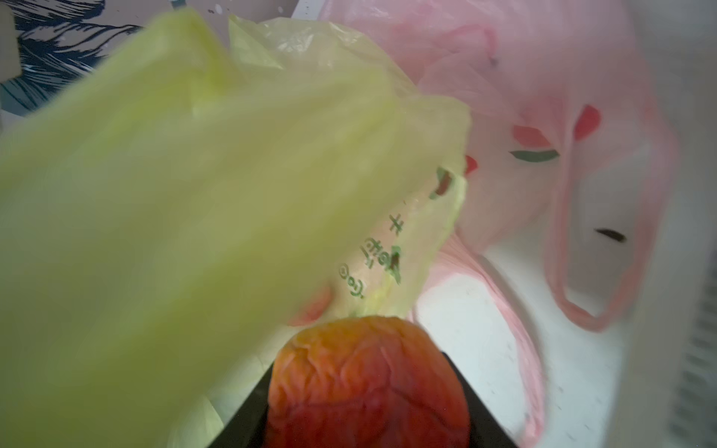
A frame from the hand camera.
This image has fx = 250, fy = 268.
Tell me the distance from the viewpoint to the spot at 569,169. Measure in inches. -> around 7.6 inches
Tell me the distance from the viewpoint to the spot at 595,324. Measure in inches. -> around 6.7 inches
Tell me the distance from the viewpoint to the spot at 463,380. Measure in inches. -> around 3.1 inches
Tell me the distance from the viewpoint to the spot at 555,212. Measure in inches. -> around 7.6 inches
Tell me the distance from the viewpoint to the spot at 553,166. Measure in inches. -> around 7.8 inches
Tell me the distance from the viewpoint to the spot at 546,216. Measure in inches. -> around 7.7 inches
